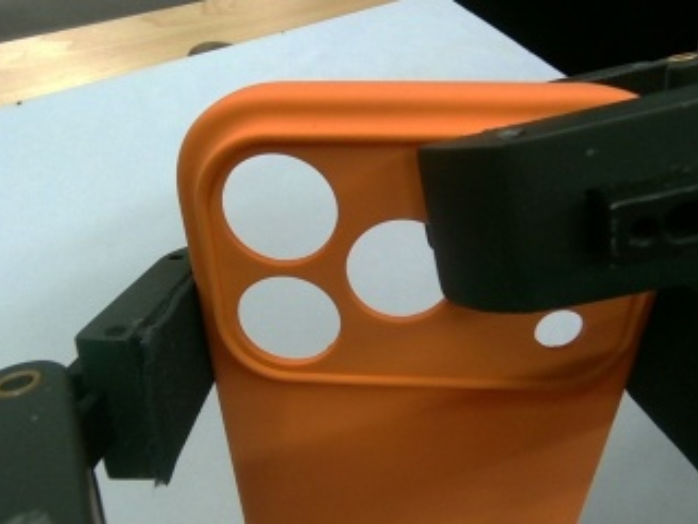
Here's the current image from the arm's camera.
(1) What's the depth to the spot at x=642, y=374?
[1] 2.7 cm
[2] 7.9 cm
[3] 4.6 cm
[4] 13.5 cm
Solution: [2]
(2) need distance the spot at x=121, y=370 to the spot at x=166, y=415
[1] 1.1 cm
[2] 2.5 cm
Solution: [1]
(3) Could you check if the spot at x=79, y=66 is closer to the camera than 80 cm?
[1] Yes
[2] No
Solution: [1]
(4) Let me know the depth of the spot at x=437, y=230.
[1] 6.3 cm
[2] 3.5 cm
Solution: [1]
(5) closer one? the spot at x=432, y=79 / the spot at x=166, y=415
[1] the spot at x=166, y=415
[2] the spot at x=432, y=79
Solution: [1]
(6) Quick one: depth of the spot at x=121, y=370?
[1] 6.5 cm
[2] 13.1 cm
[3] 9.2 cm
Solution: [1]
